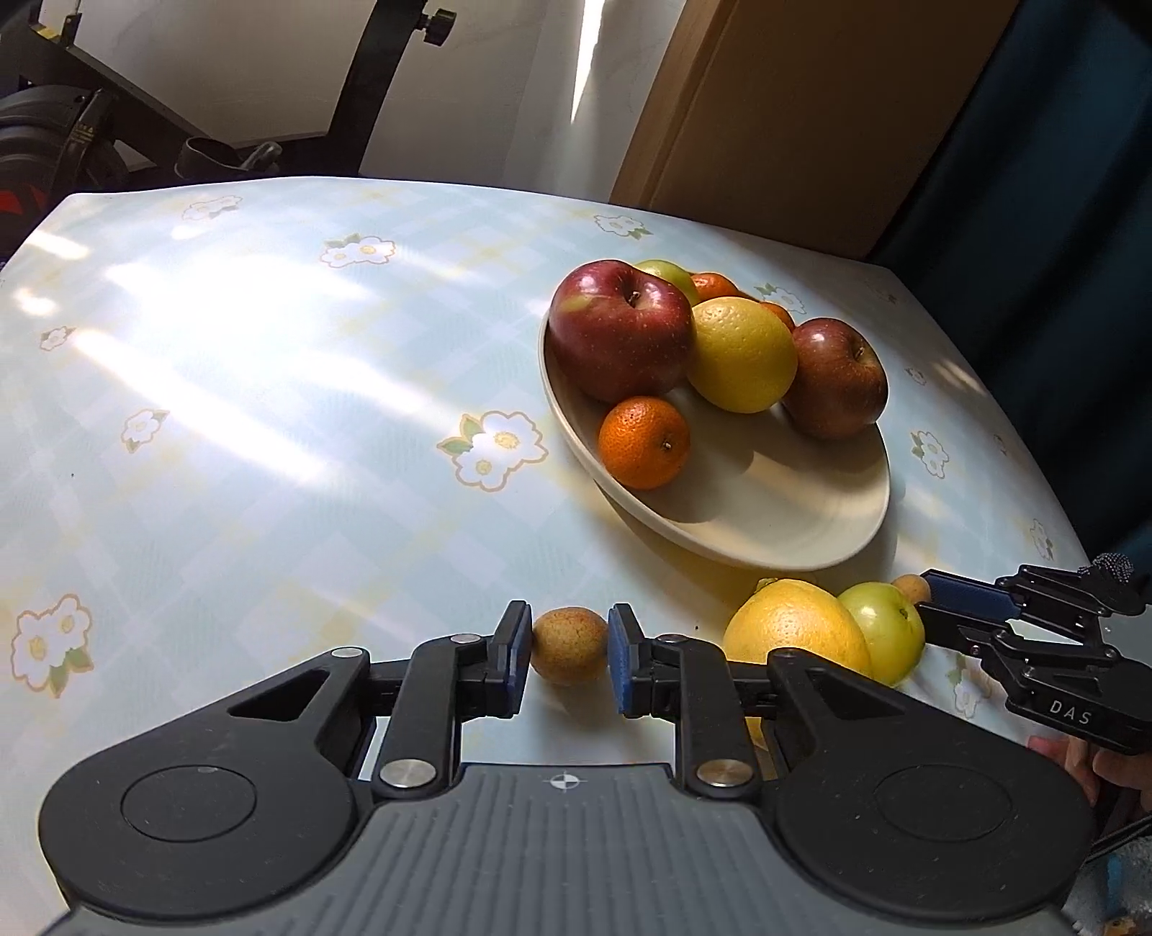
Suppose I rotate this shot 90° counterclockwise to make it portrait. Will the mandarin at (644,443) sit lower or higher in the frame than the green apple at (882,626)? lower
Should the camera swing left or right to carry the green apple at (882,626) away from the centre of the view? left
